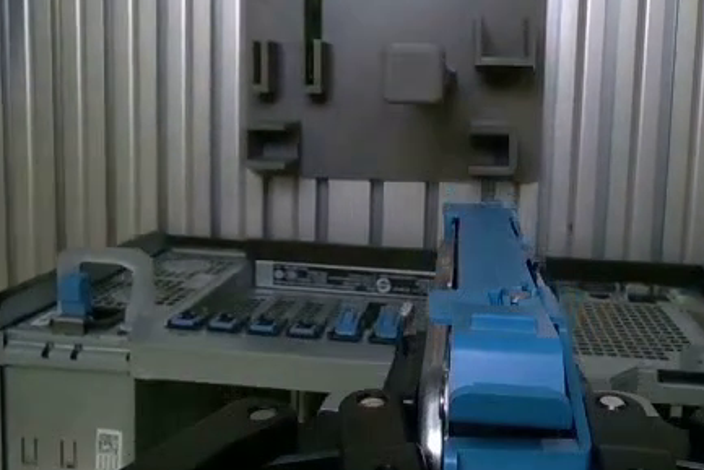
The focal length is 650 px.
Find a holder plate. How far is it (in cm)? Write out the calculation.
Position in the image: (379, 132)
Endpoints: (246, 19), (545, 19)
Apparent size = 545 − 246 = 299 px
True size ≈ 20.6 cm
Distance = focal length × true size ÷ apparent size = 650 × 20.6 ÷ 299 = 44.8 cm
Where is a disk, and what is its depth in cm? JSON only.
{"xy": [503, 384], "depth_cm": 10.5}
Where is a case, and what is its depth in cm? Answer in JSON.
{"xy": [153, 327], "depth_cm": 31.7}
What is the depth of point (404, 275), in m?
0.439
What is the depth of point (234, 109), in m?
0.455
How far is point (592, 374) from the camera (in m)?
0.288
